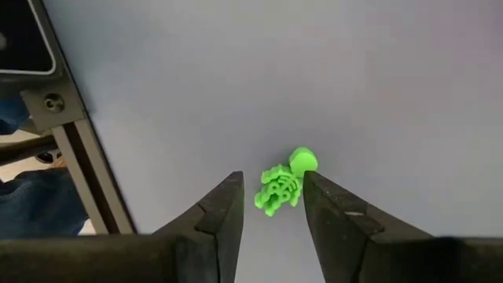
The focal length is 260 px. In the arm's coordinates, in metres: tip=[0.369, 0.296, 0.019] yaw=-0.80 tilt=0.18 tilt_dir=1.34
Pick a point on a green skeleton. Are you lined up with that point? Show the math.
Green skeleton: at (281, 183)
Spot straight below the gripper: (274, 178)
Offset right in the picture ~ 0.004 m
Offset up in the picture ~ -0.003 m
Picture right, in the arm's axes = (cos(yaw), sin(yaw)) = (cos(-0.80), sin(-0.80)) = (0.697, -0.717)
Picture up, in the arm's axes = (-sin(yaw), cos(yaw)) = (0.717, 0.697)
Move = offset right * picture right + offset up * picture up = 0.004 * (0.697, -0.717) + (-0.003) * (0.717, 0.697) = (0.001, -0.005) m
New position = tip + move = (0.369, 0.296) + (0.001, -0.005) = (0.370, 0.291) m
Length of the move = sqrt(0.001**2 + (-0.005)**2) = 0.005 m
Lined up (within 0.02 m)? 0.005 < 0.02, so yes
